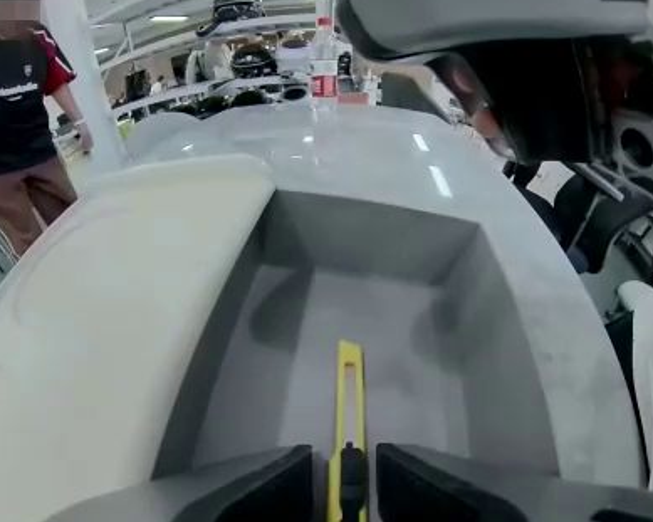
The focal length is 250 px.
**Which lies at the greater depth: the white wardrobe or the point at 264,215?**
White wardrobe not visible.

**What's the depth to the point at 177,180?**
14.8 centimetres.

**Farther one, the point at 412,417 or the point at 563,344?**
The point at 563,344.

